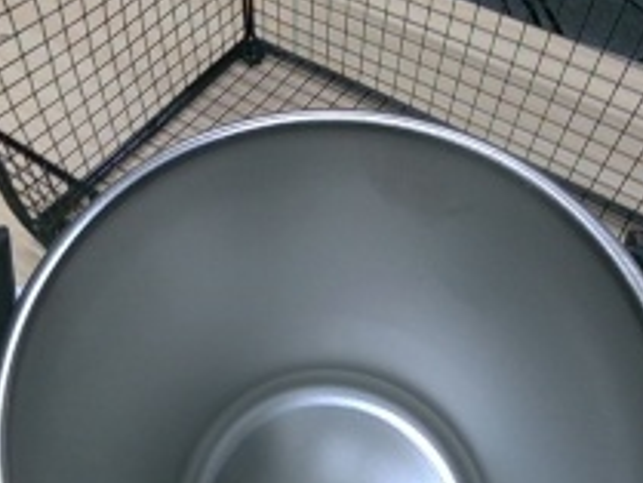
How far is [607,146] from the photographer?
0.409 metres

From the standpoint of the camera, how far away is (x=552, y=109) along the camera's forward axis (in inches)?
16.85

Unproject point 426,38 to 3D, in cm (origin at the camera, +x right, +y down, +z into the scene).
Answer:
(7.1, -14.0, 46.4)

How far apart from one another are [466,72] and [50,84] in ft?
0.906

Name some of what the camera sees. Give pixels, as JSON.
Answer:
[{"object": "basket", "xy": [112, 13]}, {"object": "shiny metal bowl", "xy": [343, 349]}]

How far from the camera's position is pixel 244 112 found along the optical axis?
417mm

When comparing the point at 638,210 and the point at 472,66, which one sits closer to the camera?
the point at 638,210

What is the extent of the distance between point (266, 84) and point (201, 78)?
42 mm

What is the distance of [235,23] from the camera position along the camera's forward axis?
0.469m

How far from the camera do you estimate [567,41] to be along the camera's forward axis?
1.522 ft

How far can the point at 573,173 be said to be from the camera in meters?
0.401

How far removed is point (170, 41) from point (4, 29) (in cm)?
12.6

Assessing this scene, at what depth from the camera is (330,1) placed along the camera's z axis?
1.586 feet

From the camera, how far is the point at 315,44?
462 millimetres

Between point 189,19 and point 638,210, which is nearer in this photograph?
point 638,210

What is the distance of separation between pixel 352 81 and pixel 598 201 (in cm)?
16.2

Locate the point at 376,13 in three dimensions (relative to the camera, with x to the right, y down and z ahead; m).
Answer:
(0.039, -0.163, 0.478)
